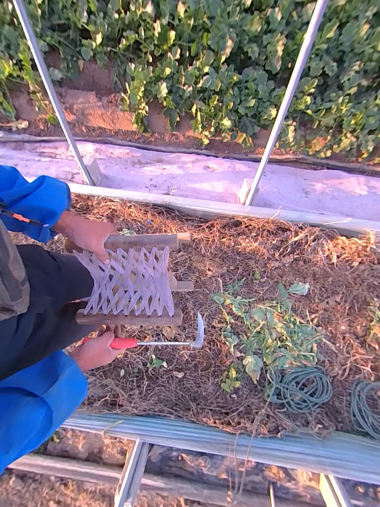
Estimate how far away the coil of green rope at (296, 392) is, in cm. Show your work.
Edges: (268, 389), (332, 389)
Real size ≈ 38.0 cm
Apparent size = 332 - 268 = 64 px
Focal length ≈ 180 px
Distance = focal length * real size / apparent size = 180 * 38.0 / 64 = 106.9 cm
